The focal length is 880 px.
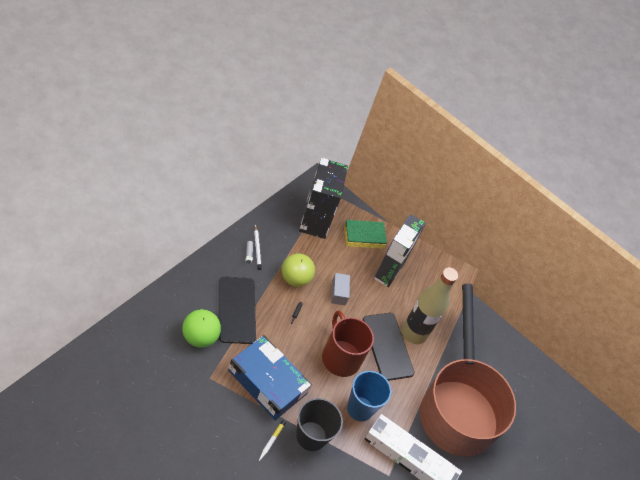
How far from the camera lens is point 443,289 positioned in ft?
5.662

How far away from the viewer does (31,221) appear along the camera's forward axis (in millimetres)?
2930

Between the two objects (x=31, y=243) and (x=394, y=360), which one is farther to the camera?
(x=31, y=243)

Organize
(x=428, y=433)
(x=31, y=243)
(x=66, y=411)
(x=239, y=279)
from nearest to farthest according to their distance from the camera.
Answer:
(x=66, y=411) → (x=428, y=433) → (x=239, y=279) → (x=31, y=243)

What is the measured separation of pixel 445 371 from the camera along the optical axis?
5.808ft

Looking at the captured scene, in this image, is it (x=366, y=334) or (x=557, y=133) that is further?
(x=557, y=133)

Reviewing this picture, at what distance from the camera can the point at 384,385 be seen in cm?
170.8

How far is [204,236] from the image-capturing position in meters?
3.048

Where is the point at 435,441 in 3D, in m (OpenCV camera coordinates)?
(0.229, 0.400, 1.741)

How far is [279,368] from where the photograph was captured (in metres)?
1.715

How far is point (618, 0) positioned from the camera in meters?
4.434

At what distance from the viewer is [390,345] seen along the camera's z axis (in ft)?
6.061

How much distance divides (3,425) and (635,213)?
9.066ft

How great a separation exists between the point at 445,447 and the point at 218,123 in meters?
1.951

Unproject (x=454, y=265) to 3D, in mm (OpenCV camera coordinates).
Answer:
(310, 59, 2020)

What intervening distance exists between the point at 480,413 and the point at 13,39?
2.462m

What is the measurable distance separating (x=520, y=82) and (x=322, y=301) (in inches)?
92.57
